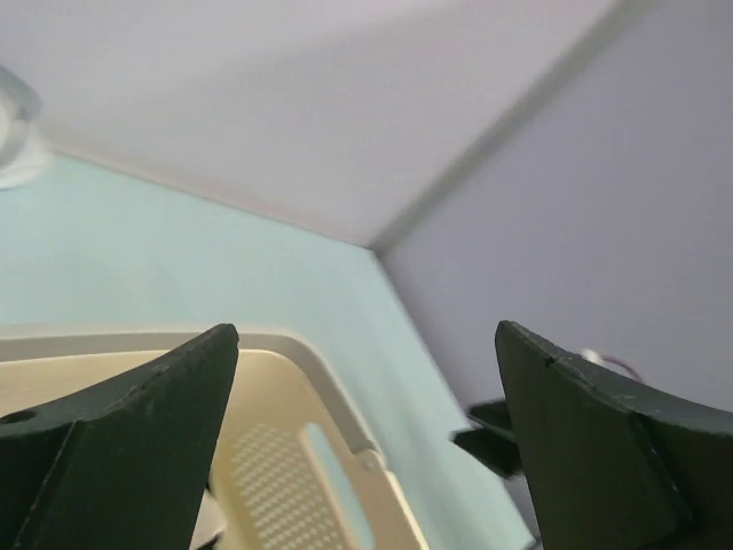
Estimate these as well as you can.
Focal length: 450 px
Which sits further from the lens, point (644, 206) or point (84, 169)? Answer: point (644, 206)
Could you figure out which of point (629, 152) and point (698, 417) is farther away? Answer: point (629, 152)
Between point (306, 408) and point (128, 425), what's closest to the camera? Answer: point (128, 425)
